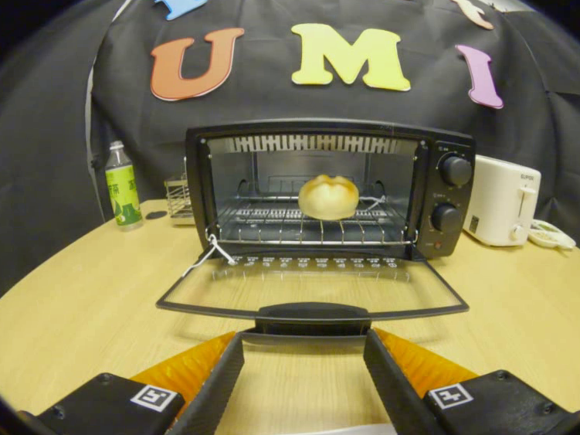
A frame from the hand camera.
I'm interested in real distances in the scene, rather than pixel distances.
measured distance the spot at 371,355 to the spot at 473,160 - 10 inches.
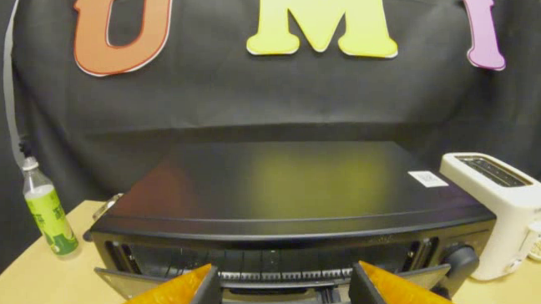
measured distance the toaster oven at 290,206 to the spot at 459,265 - 6 inches.
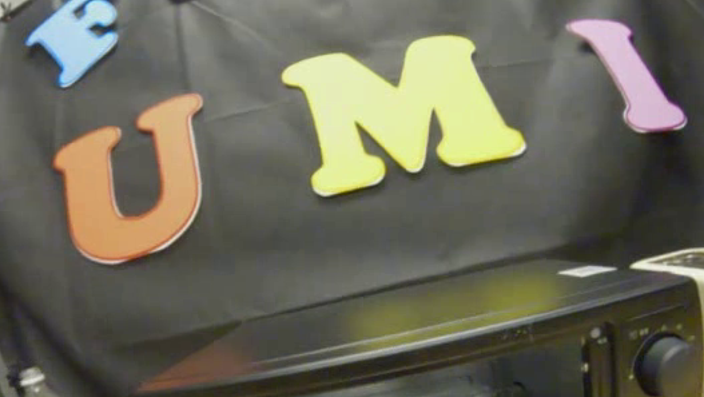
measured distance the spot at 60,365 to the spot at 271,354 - 26 inches.
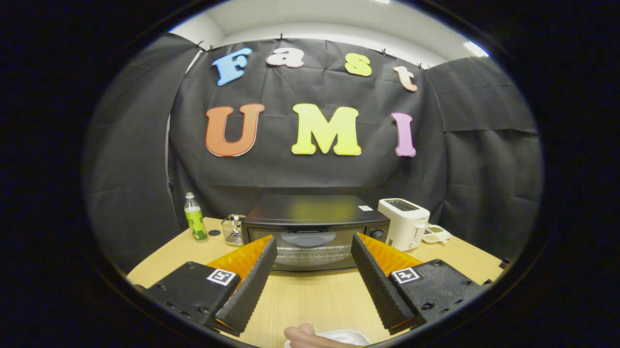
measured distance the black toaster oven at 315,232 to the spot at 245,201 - 20 inches.
